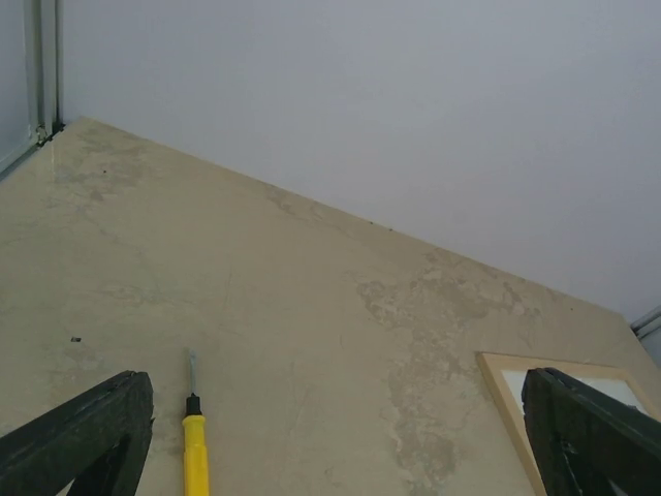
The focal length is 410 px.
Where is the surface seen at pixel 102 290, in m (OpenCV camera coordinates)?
(-0.234, 0.042, 0.408)

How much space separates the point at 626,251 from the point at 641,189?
0.145 m

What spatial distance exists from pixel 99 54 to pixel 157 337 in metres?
0.391

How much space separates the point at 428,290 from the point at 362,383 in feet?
0.758

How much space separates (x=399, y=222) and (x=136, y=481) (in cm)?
65.0

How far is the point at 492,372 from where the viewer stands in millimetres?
551

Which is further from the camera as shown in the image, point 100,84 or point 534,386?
point 100,84

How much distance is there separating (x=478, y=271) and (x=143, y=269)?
567 millimetres

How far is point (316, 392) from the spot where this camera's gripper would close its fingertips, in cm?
35.5

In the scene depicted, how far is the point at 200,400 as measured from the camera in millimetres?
372

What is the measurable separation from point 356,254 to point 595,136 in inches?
15.62

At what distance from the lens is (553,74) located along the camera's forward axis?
53.5 centimetres

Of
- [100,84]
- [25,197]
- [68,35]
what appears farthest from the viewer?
[100,84]

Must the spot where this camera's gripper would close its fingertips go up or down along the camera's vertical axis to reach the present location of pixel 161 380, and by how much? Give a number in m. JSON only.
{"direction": "down", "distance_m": 0.087}

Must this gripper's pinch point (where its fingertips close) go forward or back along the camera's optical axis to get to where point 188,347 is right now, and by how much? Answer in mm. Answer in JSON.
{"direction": "forward", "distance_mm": 308}

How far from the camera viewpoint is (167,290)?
440 mm

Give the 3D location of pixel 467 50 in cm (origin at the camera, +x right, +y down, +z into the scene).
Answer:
(17.5, -25.7, 51.6)

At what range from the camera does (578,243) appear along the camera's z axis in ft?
2.417

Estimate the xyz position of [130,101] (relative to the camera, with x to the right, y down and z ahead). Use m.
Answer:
(-0.286, -0.210, 0.569)

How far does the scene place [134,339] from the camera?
38.7 cm

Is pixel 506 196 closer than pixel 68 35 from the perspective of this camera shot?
No

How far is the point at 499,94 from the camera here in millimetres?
555

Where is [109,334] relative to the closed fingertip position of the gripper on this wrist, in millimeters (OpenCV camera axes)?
(-212, 47, 285)

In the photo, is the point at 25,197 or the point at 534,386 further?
the point at 25,197

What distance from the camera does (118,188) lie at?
514mm

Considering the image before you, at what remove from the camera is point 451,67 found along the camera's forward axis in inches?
20.94

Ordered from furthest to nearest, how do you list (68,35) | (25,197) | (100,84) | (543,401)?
(100,84) → (68,35) → (25,197) → (543,401)
